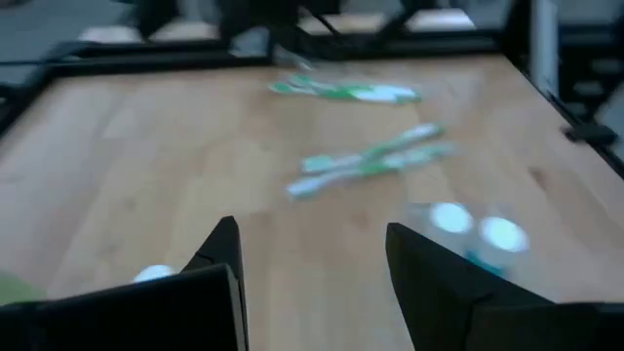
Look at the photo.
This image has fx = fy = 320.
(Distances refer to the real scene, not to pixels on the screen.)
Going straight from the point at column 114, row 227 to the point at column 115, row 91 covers 26.0 centimeters.
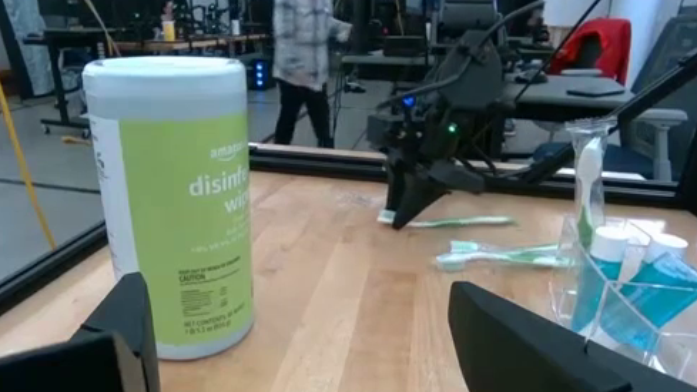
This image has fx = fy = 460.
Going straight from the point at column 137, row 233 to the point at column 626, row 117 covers 65.4 centimeters.
